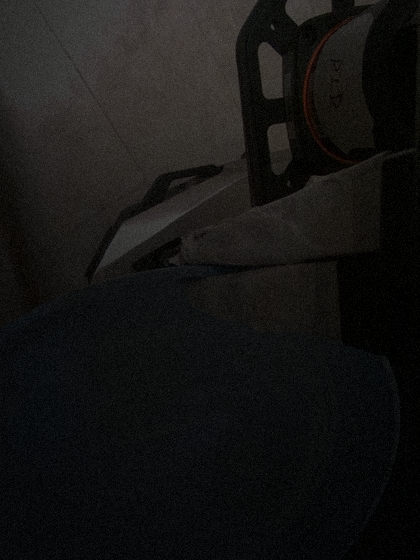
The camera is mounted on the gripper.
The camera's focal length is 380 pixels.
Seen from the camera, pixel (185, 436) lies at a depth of 180 millimeters.
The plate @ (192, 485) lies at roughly 185 millimeters from the camera.
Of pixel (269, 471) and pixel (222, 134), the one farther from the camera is pixel (222, 134).
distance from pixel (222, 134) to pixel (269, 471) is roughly 1028 millimeters
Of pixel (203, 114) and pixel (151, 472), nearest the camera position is pixel (151, 472).
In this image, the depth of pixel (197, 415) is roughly 179 millimeters.
